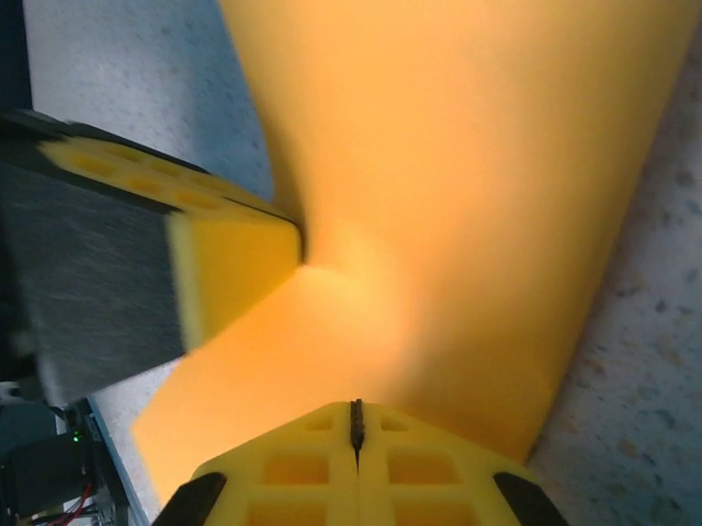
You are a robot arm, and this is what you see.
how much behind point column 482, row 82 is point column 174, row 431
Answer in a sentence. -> The extra depth of point column 174, row 431 over point column 482, row 82 is 15.9 cm.
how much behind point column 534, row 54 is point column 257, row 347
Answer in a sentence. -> The extra depth of point column 257, row 347 over point column 534, row 54 is 8.3 cm.
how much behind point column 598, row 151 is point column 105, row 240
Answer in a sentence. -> The extra depth of point column 105, row 240 over point column 598, row 151 is 2.4 cm.
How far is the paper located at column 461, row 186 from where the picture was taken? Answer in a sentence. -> The camera sees the paper located at column 461, row 186 at a depth of 8.2 cm.
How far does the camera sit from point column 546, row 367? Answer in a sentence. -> Point column 546, row 367 appears at a camera distance of 7.4 cm.
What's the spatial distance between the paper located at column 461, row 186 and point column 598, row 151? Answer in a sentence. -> A string stretched from the paper located at column 461, row 186 to point column 598, row 151 would measure 2.5 cm.
